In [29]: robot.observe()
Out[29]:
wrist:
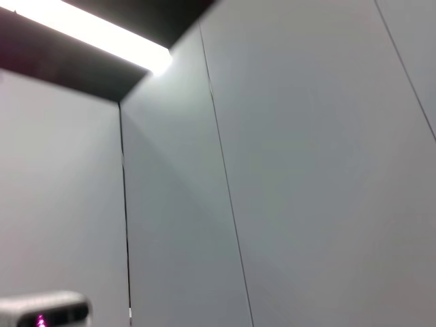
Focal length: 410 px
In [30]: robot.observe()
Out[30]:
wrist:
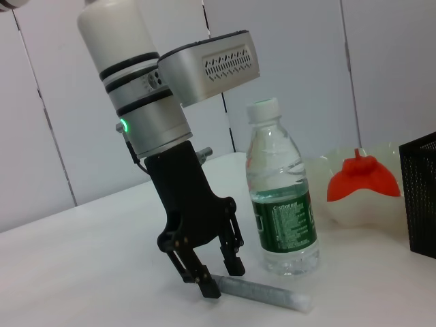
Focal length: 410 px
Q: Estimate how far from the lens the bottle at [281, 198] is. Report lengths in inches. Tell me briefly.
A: 15.9 in from the camera.
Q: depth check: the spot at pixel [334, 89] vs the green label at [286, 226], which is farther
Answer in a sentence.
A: The spot at pixel [334, 89] is further away.
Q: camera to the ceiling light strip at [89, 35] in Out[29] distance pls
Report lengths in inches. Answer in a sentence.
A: I'd estimate 56.5 in.
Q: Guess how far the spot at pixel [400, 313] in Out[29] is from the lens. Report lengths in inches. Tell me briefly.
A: 22.1 in or so.
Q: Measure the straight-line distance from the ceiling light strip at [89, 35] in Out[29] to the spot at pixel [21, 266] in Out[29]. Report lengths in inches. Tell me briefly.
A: approx 33.4 in
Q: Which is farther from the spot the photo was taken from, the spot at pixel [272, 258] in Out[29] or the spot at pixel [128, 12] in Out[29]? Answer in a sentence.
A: The spot at pixel [128, 12] in Out[29] is further away.
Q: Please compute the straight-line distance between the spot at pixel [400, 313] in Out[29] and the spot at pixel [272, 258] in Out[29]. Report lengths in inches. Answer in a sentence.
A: They're about 9.2 in apart.
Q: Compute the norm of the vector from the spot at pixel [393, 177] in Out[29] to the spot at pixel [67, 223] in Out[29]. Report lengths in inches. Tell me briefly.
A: Around 30.3 in, point to point.
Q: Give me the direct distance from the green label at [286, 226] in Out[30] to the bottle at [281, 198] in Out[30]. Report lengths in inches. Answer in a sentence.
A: I get 1.1 in.
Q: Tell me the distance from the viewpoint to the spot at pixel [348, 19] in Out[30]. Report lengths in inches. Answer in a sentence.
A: The camera is 26.0 in from the spot at pixel [348, 19] in Out[30].
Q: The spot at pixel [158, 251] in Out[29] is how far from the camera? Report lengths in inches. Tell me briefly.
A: About 39.2 in from the camera.
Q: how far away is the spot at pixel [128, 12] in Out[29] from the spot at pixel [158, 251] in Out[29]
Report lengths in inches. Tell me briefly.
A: About 68.8 in apart.
